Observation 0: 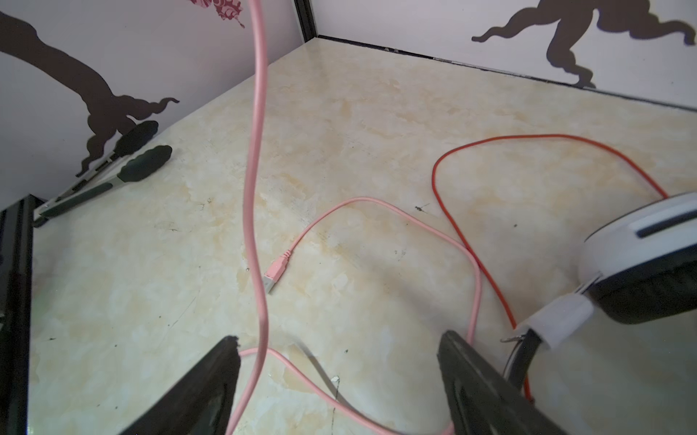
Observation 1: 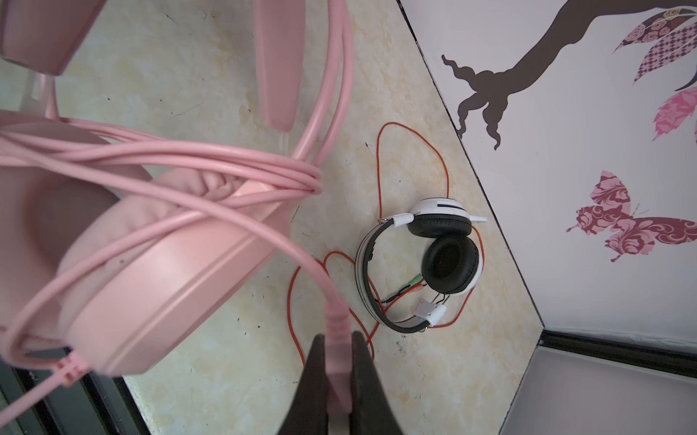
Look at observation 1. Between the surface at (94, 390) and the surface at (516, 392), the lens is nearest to the surface at (94, 390).
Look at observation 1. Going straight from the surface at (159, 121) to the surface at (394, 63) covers 468 mm.
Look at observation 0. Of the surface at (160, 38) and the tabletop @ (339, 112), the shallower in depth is the tabletop @ (339, 112).
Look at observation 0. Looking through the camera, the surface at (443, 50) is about 485 mm away.
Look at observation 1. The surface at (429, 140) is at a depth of 548 mm.
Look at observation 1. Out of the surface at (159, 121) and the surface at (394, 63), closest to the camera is the surface at (159, 121).
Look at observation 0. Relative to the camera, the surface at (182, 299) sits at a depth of 275 mm.
